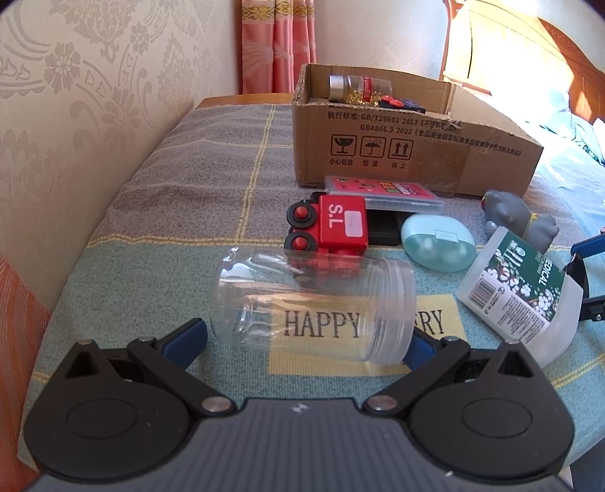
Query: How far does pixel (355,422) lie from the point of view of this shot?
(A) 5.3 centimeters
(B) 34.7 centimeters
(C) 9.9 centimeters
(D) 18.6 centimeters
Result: A
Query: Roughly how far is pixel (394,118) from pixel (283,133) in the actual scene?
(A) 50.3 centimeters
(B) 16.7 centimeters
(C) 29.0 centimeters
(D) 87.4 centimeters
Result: B
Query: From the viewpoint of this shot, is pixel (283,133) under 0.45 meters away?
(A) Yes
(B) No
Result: A
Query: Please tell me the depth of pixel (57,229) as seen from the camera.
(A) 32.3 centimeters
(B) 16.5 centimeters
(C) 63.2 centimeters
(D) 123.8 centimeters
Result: B
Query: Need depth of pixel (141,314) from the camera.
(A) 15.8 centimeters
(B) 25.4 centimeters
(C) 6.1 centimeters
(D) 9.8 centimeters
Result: A
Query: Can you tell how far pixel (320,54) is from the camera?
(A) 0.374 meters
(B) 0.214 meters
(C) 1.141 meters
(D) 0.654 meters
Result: C
